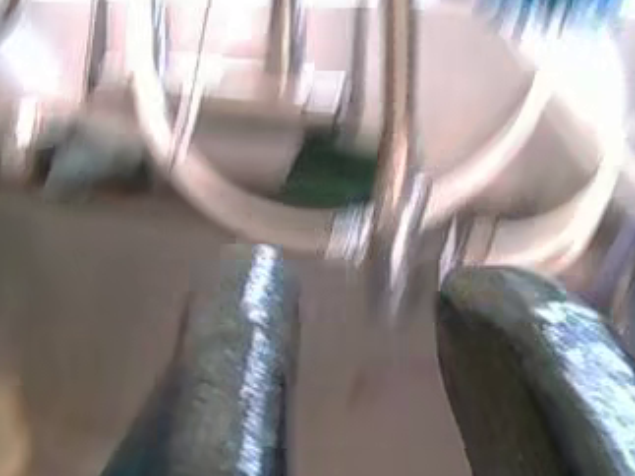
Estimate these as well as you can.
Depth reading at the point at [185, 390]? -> 6.4 cm.
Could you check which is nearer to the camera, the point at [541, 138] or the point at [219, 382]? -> The point at [219, 382].
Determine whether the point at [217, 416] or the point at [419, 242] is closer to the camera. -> The point at [217, 416].
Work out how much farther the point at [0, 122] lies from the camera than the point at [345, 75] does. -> 10.9 cm.
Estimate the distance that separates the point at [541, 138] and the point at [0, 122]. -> 38.9 cm.
